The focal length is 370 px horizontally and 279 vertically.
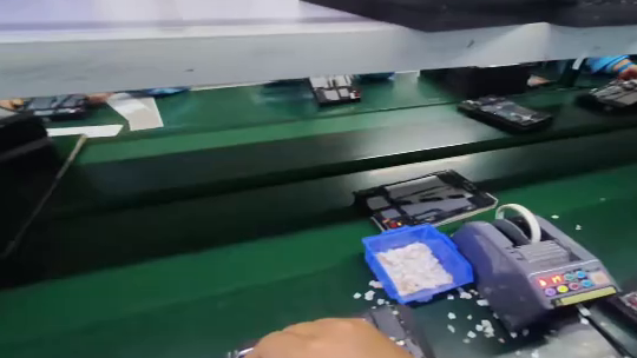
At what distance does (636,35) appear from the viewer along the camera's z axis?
1.263ft

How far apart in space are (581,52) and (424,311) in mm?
482

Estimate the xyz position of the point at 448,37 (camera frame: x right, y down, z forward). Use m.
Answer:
(0.122, -0.174, 0.336)

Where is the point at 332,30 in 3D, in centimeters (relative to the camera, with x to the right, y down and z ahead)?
(1.3, -16.3, 31.2)

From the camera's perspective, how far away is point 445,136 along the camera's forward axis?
96.8 centimetres

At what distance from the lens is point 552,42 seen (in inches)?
14.43

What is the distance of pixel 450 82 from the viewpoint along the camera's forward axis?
52.60 inches

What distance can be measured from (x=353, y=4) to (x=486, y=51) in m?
0.15

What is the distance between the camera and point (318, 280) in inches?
22.41

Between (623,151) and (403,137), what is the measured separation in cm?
61.9

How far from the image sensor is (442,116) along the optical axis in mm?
1074

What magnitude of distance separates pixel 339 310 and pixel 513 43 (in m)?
0.50

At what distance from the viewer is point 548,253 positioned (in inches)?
17.99

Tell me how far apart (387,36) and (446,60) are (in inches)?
3.23

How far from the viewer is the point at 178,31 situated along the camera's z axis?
0.962ft

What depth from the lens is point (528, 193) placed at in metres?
0.76

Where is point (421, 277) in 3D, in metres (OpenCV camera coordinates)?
(0.163, 0.204, 0.568)
